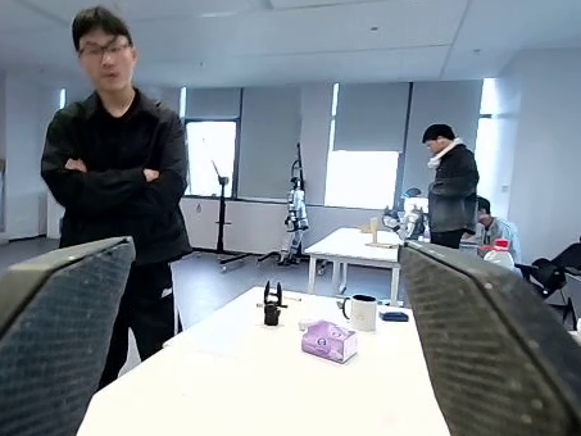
[request] The spot at (82, 394) or the spot at (312, 378), which one's closer?
[reply] spot at (82, 394)
[request] What's the distance from my viewpoint to the spot at (364, 319), in centimeters?
[reply] 119
[request] Checking: how far is the spot at (94, 60) from my camera right now, in centimeters?
[reply] 117
[request] how far apart the spot at (479, 289) and the spot at (185, 366)
Use centimeters.
[reply] 92
[request] Estimate the camera's range to the spot at (479, 289). Use centimeters.
[reply] 7
[request] depth from camera for the spot at (185, 366)
Use centimeters.
[reply] 88
[request] Please tell me the depth of the spot at (308, 367) as seen from the camera. Use centimeters.
[reply] 93
